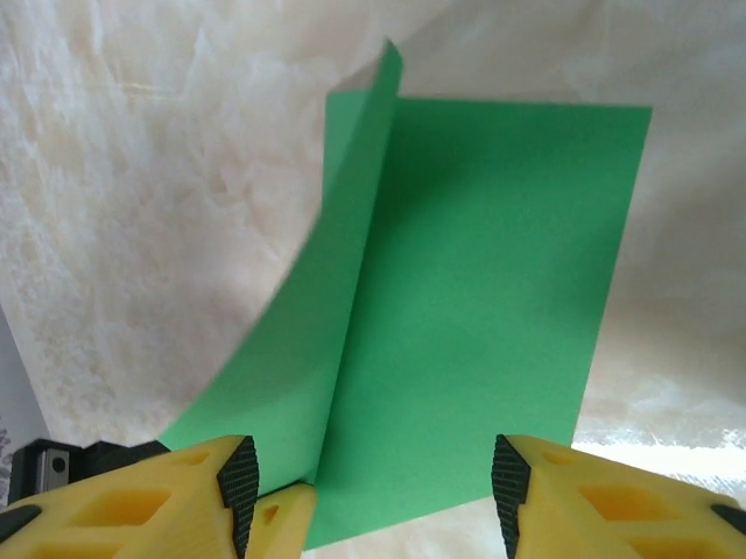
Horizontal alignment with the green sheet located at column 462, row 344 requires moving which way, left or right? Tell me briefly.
My answer: right.
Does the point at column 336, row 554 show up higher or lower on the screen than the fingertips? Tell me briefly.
The point at column 336, row 554 is lower in the image.
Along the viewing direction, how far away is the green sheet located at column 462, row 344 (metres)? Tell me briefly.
Roughly 0.139 meters.
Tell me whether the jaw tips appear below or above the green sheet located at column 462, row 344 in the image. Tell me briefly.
In the image, the jaw tips are below the green sheet located at column 462, row 344.
